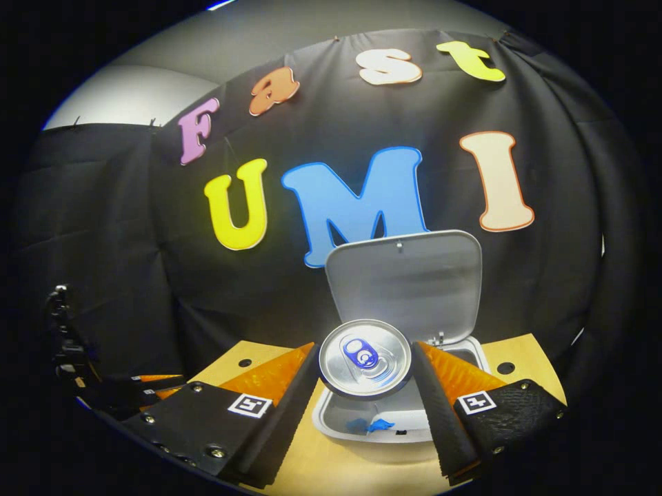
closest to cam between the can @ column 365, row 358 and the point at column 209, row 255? The can @ column 365, row 358 is closer to the camera.
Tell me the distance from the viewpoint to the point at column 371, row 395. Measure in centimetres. I'd say 10.4 centimetres.
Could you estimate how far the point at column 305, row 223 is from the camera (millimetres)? About 571 millimetres.
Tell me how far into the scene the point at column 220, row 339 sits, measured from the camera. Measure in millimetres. It's 814 millimetres away.
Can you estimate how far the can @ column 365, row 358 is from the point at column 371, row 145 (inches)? It comes to 20.8 inches.
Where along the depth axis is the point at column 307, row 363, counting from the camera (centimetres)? Estimated at 11.6 centimetres.
